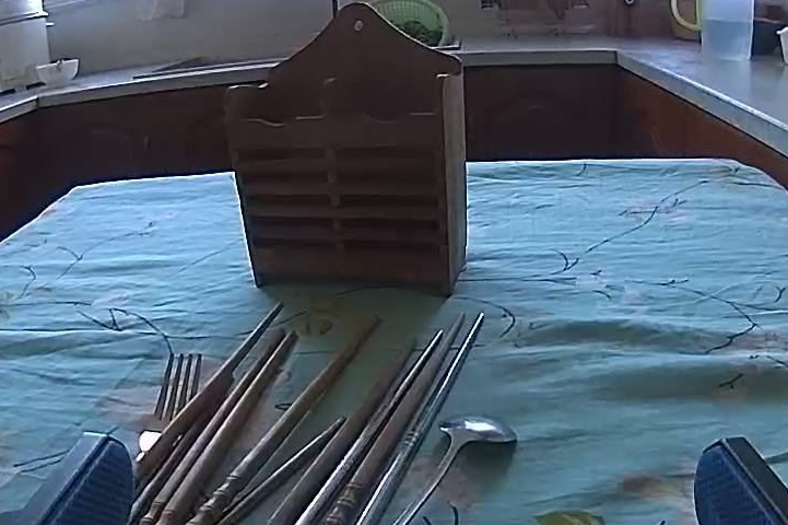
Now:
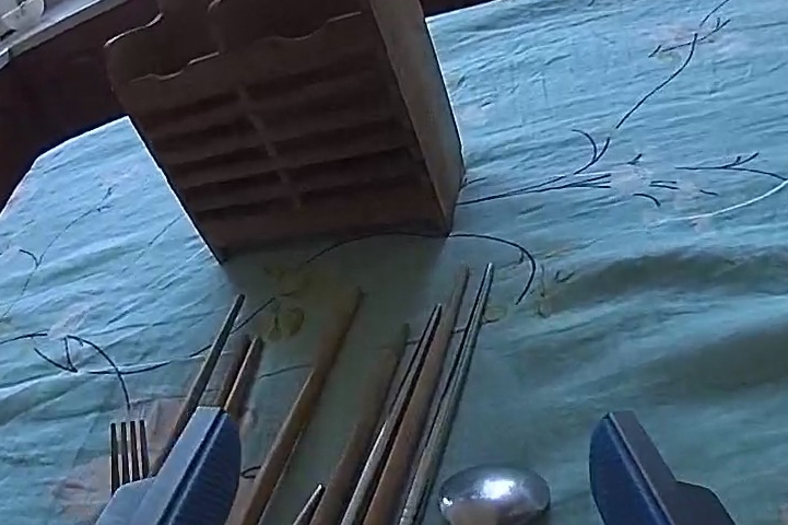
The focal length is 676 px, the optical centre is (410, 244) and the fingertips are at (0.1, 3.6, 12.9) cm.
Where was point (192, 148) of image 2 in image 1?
[274, 184]
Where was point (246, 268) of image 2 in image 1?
[282, 291]
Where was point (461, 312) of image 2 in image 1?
[457, 337]
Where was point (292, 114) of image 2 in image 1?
[361, 176]
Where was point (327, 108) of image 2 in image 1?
[389, 178]
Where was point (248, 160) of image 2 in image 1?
[314, 204]
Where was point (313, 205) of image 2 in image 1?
[352, 251]
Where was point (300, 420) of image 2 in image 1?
[326, 382]
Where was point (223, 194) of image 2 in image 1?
[284, 227]
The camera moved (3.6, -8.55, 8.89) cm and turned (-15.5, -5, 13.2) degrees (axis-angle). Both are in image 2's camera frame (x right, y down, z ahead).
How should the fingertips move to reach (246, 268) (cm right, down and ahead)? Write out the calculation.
Match in image 1: (282, 291)
Lens distortion: small
Corrected for the turn = (282, 291) rotated by (15.5, 5, -13.2) degrees = (334, 130)
Parallax in y = 130 − 268 = -138 px
Pixels from centre = 130 − 244 = -114 px
Depth = (focal length × move down − pixels from centre × move ahead) ÷ parallax = (676 × (-8.55) − (-114) × 8.89) ÷ (-138) = (-5779.8 − (-1013.46)) ÷ (-138) = -4766.34 ÷ (-138) = 34.5 cm
Right of the camera ≈ -8.6 cm
Down from the camera ≈ 1.3 cm
Offset = (right, down, depth) − fingertips = (-8.6, 1.3, 34.5) − (0.1, 3.6, 12.9) = (-8.7, -2.3, 21.6) cm
Between the fingers? no
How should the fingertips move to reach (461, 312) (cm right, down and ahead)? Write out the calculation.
Match in image 1: (457, 337)
Lens distortion: small
Corrected for the turn = (457, 337) rotated by (15.5, 5, -13.2) degrees = (516, 134)
Parallax in y = 134 − 312 = -178 px
Pixels from centre = 134 − 244 = -110 px
Depth = (focal length × move down − pixels from centre × move ahead) ÷ parallax = (676 × (-8.55) − (-110) × 8.89) ÷ (-178) = (-5779.8 − (-977.9)) ÷ (-178) = -4801.9 ÷ (-178) = 27.0 cm
Right of the camera = (x − centre x) × depth ÷ focal length = (461 − 410) × 27.0 ÷ 676 = 2.0 cm
Down from the camera = (y − centre y) × depth ÷ focal length = (312 − 244) × 27.0 ÷ 676 = 2.7 cm
Offset = (right, down, depth) − fingertips = (2.0, 2.7, 27.0) − (0.1, 3.6, 12.9) = (1.9, -0.9, 14.1) cm
Between the fingers? no
